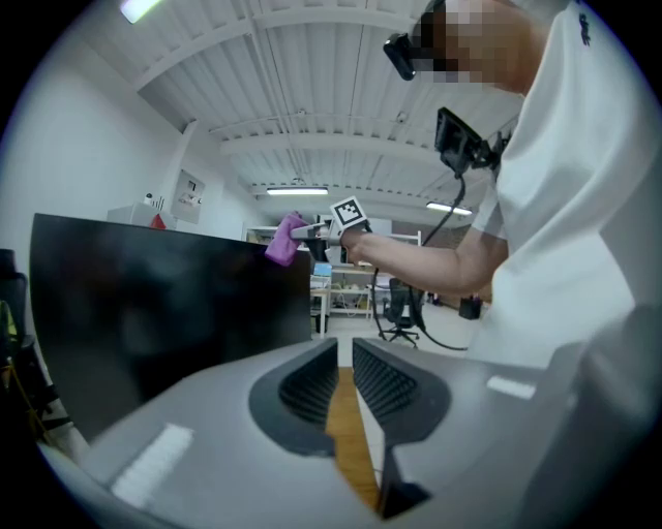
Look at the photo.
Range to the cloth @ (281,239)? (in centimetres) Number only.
37.6
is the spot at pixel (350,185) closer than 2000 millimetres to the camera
No
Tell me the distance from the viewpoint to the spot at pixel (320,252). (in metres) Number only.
0.405
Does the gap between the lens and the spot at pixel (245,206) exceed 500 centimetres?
No
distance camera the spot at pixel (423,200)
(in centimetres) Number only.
318.2
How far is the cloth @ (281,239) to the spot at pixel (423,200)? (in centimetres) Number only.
378.2
